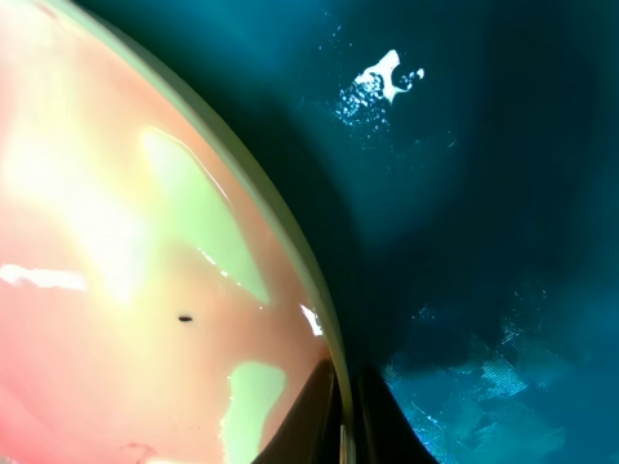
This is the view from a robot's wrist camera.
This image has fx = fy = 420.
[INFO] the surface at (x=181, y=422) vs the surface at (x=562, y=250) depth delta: 0.047 m
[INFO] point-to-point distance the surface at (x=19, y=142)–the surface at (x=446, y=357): 0.107 m
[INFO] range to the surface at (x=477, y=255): 0.078 m
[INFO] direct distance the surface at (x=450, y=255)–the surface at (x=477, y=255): 0.005 m
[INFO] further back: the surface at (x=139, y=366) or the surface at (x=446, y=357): the surface at (x=139, y=366)
